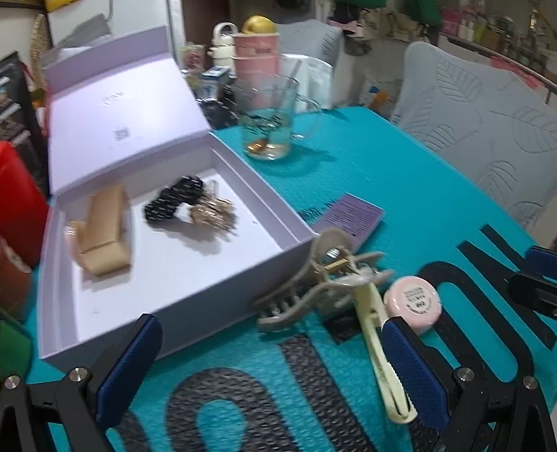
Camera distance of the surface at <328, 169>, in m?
~0.358 m.
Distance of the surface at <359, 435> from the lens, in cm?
~13.6 cm.
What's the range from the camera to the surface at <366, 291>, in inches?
~7.3 in.
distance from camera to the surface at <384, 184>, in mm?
~335 mm.
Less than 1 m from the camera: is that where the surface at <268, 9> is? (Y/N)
N.
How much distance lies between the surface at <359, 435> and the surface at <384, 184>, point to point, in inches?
~11.5 in.
